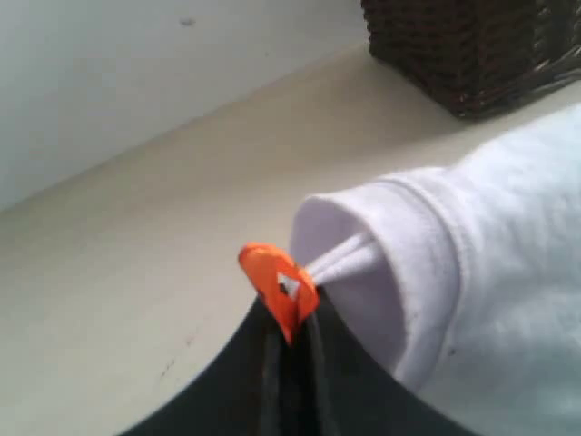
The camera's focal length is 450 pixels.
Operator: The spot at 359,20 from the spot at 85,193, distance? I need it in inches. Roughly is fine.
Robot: About 17 inches apart.
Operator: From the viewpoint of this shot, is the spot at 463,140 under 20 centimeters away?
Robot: No.
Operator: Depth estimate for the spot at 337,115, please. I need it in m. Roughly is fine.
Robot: I'd say 0.53 meters.
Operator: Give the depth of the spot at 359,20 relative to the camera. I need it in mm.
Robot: Around 635 millimeters.
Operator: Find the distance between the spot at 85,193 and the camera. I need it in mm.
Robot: It's 564 millimeters away.
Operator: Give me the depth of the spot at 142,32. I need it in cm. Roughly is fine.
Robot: 54 centimeters, roughly.
